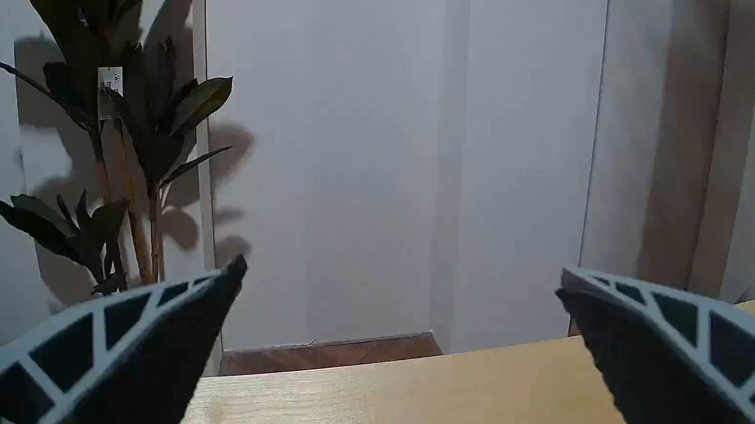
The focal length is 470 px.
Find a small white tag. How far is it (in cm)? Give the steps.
Location: (109, 74)
Edge pixels: (110, 66), (110, 119)
Apparent size = 119 - 66 = 53 px
Real size ≈ 12.5 cm
Depth = focal length * real size / apparent size = 470 * 12.5 / 53 = 110.8 cm
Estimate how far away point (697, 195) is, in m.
2.081
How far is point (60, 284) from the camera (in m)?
1.284
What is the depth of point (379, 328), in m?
1.802
